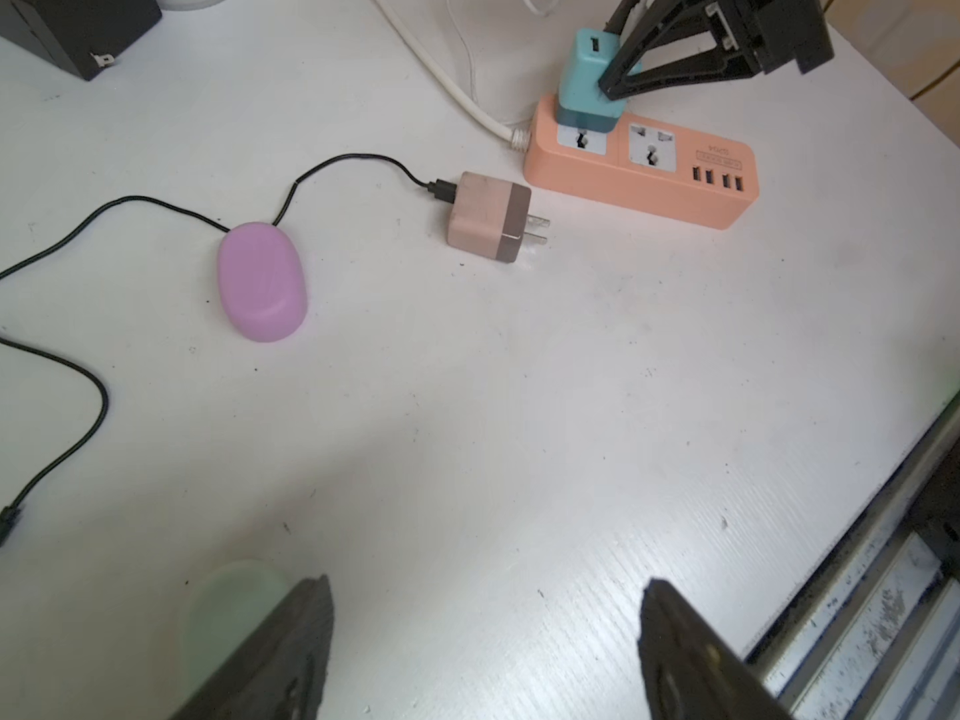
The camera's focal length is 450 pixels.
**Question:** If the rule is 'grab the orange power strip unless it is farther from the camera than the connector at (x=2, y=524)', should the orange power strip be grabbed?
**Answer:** no

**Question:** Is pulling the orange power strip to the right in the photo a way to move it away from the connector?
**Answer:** yes

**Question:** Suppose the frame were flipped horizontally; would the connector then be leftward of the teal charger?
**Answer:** no

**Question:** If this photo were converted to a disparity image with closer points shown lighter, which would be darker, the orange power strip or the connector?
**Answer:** the orange power strip

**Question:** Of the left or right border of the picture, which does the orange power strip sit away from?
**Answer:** left

